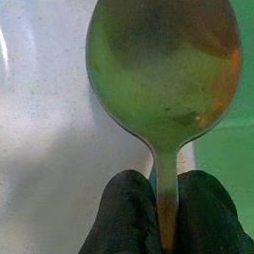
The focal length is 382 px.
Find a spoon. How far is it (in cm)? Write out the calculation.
Pixel: (165, 52)
Edges: (112, 116), (241, 58)
Size in the image = √((241 - 112)² + (116 - 58)²) = 141 px
Real size ≈ 4.3 cm
Distance = focal length · real size / size in the image = 382 · 4.3 / 141 = 11.6 cm
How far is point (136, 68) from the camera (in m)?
0.112
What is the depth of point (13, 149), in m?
0.138
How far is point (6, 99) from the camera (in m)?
0.140
